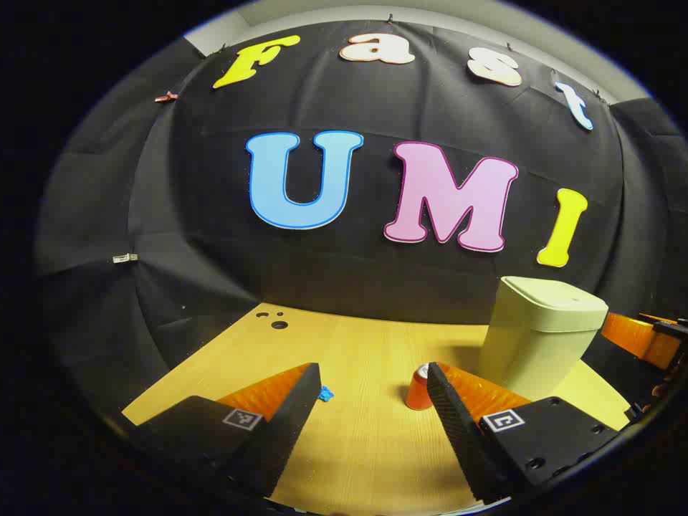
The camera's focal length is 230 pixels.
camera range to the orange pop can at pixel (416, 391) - 33.3 cm
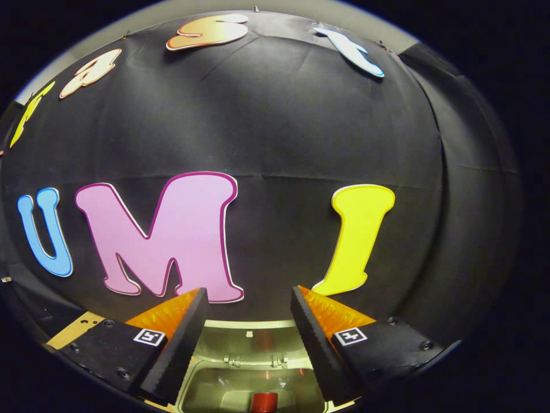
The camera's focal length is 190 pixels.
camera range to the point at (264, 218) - 30.3 cm
